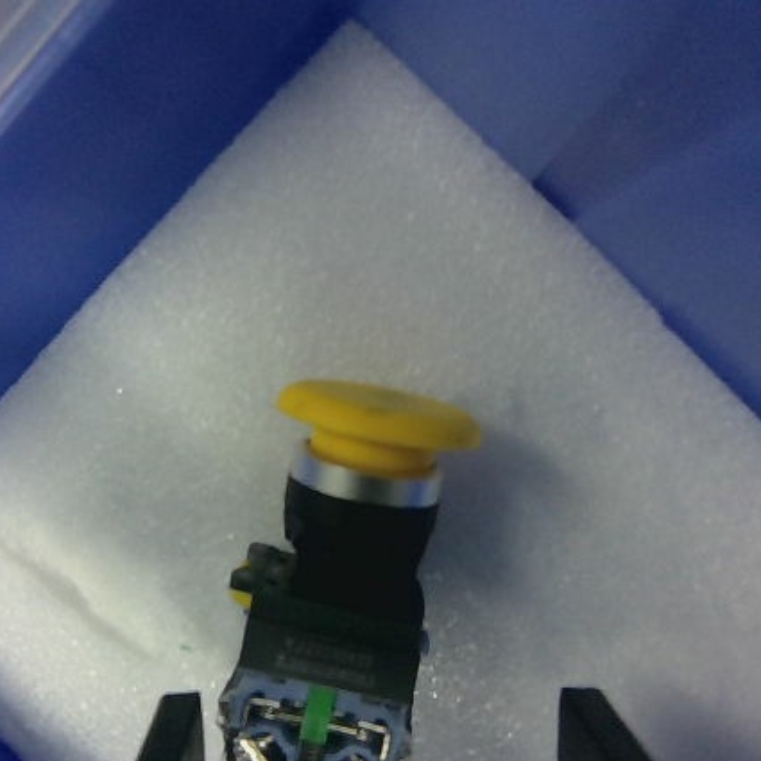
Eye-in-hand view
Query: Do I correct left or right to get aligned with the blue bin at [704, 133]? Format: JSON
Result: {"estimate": "right"}
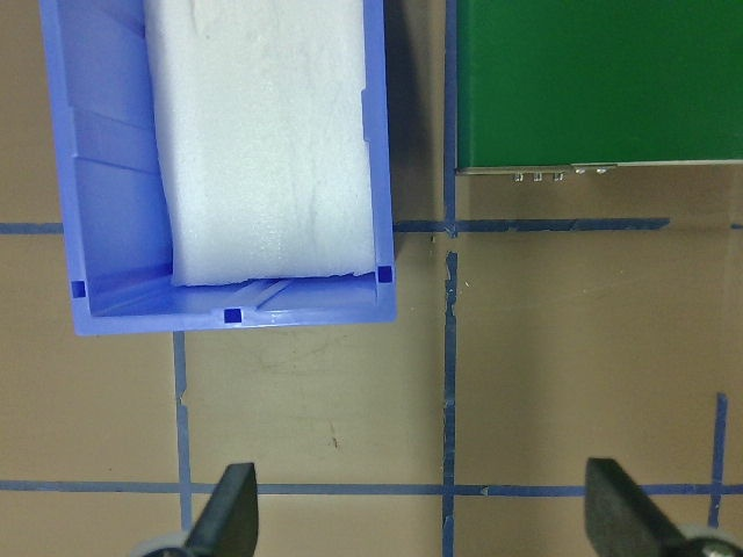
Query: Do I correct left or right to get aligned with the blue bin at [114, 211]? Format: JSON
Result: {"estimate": "left"}
